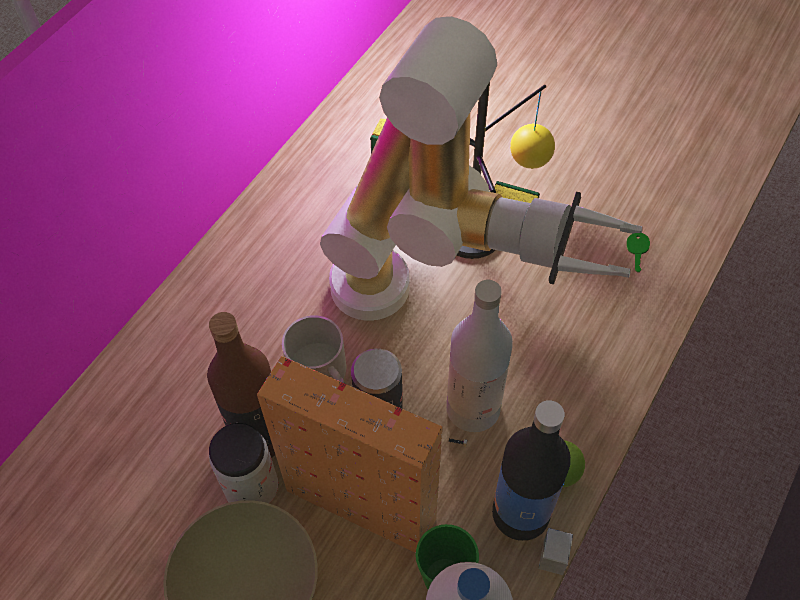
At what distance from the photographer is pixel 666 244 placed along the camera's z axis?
57.21 inches

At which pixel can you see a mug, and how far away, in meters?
(316, 345), 1.358 meters

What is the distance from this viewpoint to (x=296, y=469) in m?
1.148

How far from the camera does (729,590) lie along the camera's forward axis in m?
1.821

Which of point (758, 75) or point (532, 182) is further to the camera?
point (758, 75)

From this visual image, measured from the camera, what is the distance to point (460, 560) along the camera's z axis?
1171 mm

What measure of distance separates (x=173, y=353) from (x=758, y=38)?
3.856 feet

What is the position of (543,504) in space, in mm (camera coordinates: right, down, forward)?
(168, 240, 1096)

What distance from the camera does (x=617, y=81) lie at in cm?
164.2

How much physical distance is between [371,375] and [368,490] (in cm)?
16.8

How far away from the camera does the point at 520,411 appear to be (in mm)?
1303

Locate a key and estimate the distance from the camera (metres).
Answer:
[638,247], 1.055 metres

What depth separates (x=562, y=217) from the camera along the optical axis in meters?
1.056

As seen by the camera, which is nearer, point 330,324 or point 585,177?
point 330,324

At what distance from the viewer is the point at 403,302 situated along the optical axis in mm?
1390

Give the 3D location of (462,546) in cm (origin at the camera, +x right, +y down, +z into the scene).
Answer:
(7.6, 30.1, 114.2)

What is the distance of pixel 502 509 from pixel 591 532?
0.803 m

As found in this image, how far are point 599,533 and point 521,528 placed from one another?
0.783 meters

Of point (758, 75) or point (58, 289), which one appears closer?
point (58, 289)
